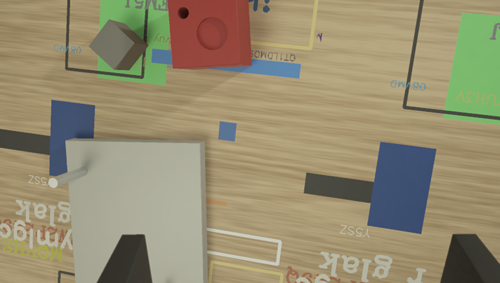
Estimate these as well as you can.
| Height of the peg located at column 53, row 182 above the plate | 2.1 inches |
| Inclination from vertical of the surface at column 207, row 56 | 90 degrees |
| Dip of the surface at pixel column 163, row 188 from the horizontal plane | 0 degrees |
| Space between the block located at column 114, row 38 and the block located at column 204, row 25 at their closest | 1.8 inches |
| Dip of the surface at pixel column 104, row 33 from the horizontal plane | 0 degrees |
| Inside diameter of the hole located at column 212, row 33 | 1.1 inches |
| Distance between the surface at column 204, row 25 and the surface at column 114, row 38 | 3.9 inches |
